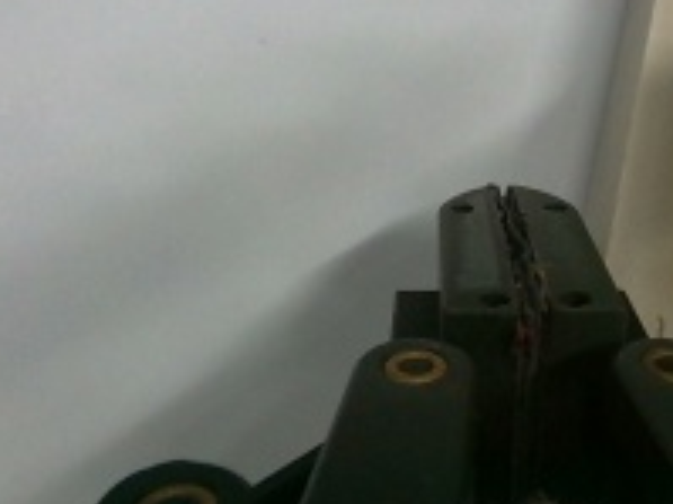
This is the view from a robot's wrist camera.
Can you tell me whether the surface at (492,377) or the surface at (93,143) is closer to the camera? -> Looks like the surface at (492,377).
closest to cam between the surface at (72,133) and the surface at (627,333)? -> It's the surface at (627,333).
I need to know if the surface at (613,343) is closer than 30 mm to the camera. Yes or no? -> No
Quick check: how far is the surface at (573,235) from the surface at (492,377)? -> Looks like 25 mm.
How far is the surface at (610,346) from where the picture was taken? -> Around 79 mm.
